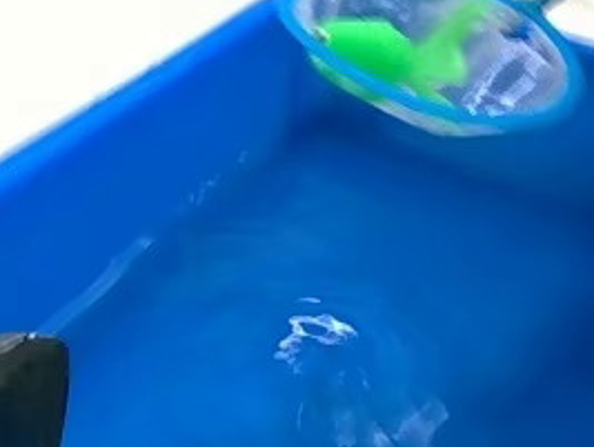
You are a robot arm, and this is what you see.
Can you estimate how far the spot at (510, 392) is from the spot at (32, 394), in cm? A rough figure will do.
About 21cm, straight-line.
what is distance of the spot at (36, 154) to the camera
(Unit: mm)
The spot at (36, 154) sits about 248mm away.
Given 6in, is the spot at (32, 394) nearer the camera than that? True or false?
true
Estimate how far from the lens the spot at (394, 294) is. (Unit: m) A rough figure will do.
That's 0.31m.
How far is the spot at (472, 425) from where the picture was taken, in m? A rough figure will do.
It's 0.26m away.
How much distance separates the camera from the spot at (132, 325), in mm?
About 289mm.
